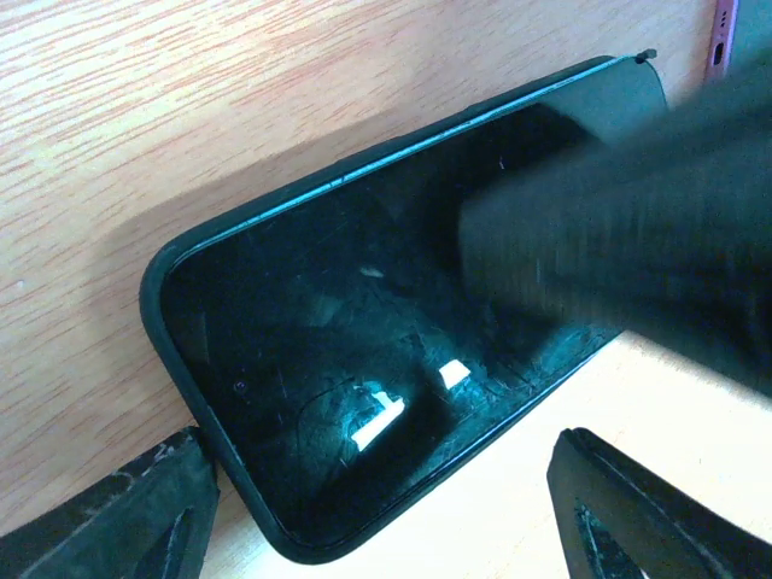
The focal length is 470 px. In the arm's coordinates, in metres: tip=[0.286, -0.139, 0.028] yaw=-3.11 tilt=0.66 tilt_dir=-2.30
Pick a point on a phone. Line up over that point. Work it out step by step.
Phone: pixel (721, 36)
Where the gripper would land: (361, 437)
Gap right in the image ≈ 0.148 m
Gap up in the image ≈ 0.128 m
Image right, in the arm's axes = (cos(yaw), sin(yaw)) = (cos(-3.11), sin(-3.11)) = (-1.000, -0.032)
Image up, in the arm's axes = (-sin(yaw), cos(yaw)) = (0.032, -1.000)
Move = gap right × image right + gap up × image up = 0.148 × (-1.000, -0.032) + 0.128 × (0.032, -1.000) = (-0.144, -0.133) m
Goal = tip + move = (0.286, -0.139) + (-0.144, -0.133) = (0.142, -0.272) m
Length of the move = √((-0.144)² + (-0.133)²) = 0.196 m
Lined up before moving (within 0.02 m)? 0.196 ≥ 0.02, so no
